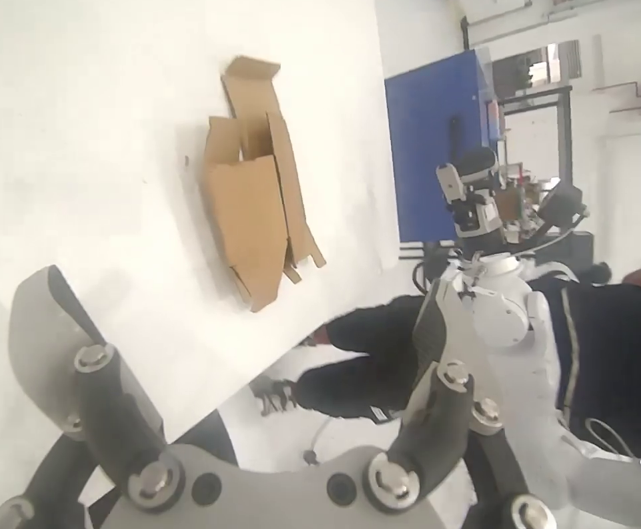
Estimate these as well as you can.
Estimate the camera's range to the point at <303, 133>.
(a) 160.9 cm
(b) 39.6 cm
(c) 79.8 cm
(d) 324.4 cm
b
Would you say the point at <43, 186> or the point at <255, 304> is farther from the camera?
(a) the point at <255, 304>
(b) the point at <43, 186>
a
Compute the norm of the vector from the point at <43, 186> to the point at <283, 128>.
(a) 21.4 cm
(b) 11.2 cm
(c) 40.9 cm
a
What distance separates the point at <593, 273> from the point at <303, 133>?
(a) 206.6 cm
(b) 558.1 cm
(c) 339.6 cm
c
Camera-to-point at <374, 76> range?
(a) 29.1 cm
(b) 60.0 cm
b
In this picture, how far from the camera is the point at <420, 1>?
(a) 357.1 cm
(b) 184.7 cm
a
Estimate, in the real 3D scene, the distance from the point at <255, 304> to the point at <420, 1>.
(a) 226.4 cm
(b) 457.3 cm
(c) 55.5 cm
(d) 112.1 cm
b
